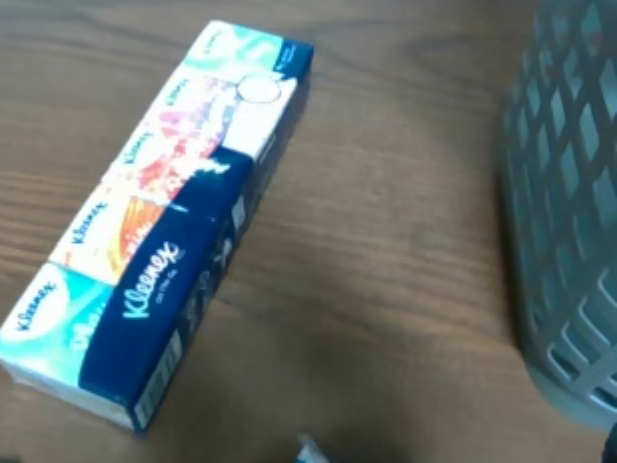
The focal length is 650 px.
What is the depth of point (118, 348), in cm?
30.0
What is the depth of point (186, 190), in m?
0.349
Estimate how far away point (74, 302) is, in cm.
31.2
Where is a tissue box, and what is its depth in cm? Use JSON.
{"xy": [98, 330], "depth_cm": 30.4}
